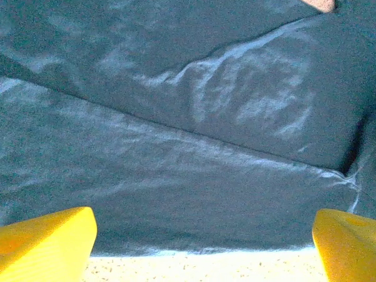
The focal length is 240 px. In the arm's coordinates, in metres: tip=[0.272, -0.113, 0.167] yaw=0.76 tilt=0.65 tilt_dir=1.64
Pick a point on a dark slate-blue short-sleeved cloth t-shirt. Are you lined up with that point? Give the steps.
Dark slate-blue short-sleeved cloth t-shirt: at (188, 139)
Going straight down, the gripper lands at: (134, 169)
Gap right in the picture ≈ 0.056 m
Gap up in the picture ≈ 0.028 m
Picture right, in the arm's axes = (cos(yaw), sin(yaw)) = (cos(0.76), sin(0.76)) = (0.725, 0.689)
Picture up, in the arm's axes = (-sin(yaw), cos(yaw)) = (-0.689, 0.725)
Move = gap right * picture right + gap up * picture up = 0.056 * (0.725, 0.689) + 0.028 * (-0.689, 0.725) = (0.021, 0.059) m
Target = tip + move = (0.272, -0.113) + (0.021, 0.059) = (0.293, -0.054) m
Distance to move = sqrt(0.021^2 + 0.059^2) = 0.063 m
Lined up (within 0.02 m)? 0.063 >= 0.02, so no
